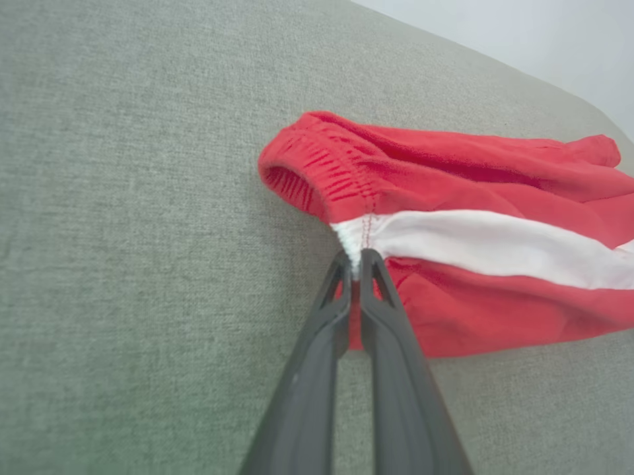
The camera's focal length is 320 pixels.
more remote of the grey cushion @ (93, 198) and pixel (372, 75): Pixel (372, 75).
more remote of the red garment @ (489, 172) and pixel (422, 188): The red garment @ (489, 172).
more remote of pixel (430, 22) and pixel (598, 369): Pixel (430, 22).
